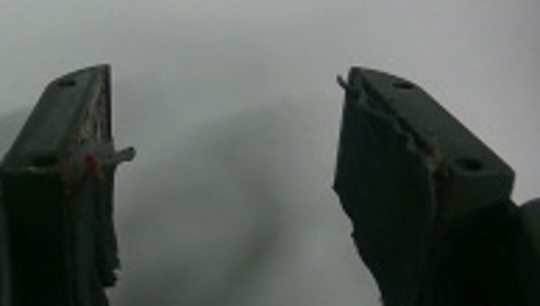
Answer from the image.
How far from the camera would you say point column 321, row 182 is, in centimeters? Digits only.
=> 12.7
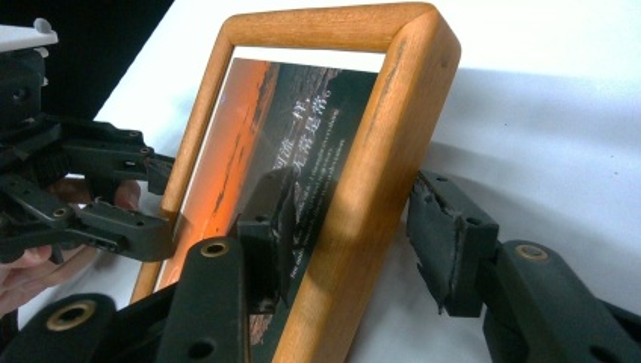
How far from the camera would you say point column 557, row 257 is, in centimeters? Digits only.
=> 6.4
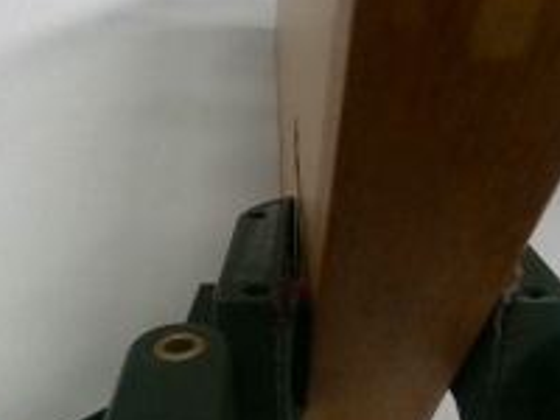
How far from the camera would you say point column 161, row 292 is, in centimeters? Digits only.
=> 15.2
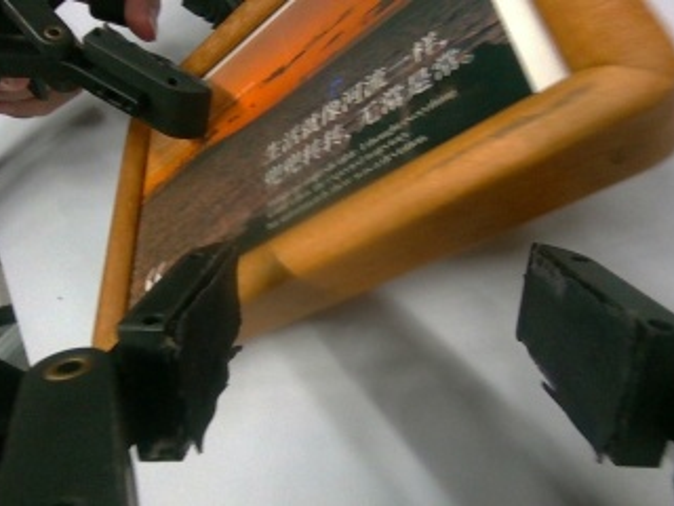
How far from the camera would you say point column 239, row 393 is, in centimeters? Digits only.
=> 14.5
